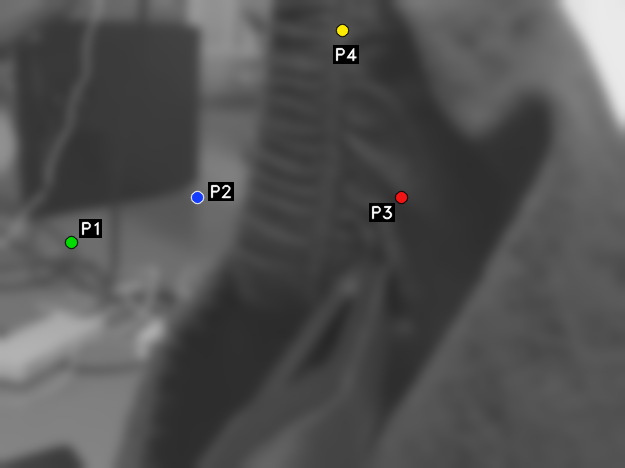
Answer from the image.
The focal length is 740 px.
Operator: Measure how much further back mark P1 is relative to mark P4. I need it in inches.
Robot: 68.7
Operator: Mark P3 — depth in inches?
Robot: 4.1
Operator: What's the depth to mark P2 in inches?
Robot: 90.8
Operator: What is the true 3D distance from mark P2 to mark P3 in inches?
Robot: 87.7
